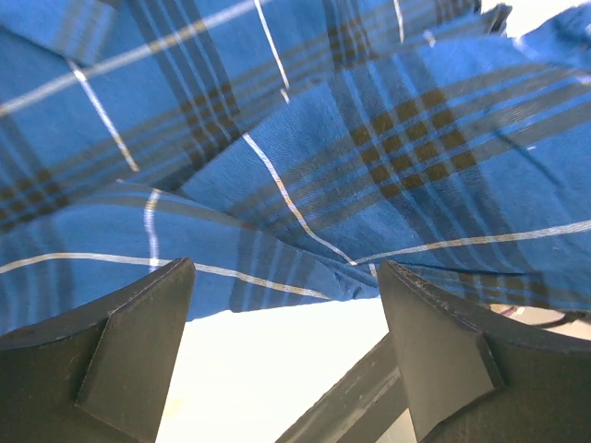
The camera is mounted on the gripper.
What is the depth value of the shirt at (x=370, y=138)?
16.1 cm
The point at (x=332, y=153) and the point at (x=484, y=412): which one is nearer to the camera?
the point at (x=484, y=412)
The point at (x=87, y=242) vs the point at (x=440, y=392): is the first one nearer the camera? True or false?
false
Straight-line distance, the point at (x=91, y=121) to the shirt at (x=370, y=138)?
16.2 cm
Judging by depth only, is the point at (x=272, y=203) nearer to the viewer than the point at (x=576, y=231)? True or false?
false
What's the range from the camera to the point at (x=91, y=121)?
21.2 cm
